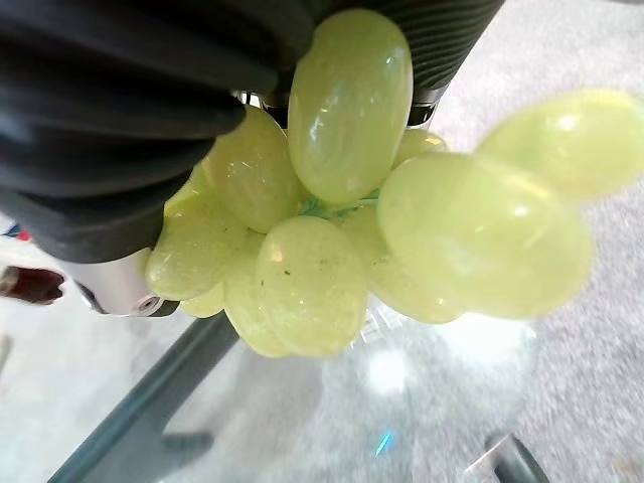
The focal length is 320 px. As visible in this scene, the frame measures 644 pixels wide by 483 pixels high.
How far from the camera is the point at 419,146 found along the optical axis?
3.25 inches

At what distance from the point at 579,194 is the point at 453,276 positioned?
0.032 m

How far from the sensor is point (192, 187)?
8.6 centimetres

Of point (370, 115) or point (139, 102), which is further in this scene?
point (370, 115)

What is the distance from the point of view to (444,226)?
0.199 feet

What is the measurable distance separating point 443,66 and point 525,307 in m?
0.061

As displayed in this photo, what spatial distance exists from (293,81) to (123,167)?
44 mm

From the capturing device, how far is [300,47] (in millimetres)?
63

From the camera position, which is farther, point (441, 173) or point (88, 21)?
point (441, 173)

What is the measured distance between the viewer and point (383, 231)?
0.075 metres

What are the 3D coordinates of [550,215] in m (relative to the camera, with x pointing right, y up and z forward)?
(0.036, 0.006, 0.048)

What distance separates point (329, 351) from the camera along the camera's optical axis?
8.6 cm

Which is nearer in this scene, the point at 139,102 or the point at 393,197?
the point at 139,102

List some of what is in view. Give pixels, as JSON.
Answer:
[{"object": "grapes", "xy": [332, 201]}]

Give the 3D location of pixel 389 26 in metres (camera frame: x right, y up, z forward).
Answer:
(0.017, 0.047, 0.066)

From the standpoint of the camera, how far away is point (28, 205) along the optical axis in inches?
1.94

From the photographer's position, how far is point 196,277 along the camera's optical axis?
0.086 metres

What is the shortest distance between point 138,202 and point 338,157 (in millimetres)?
44
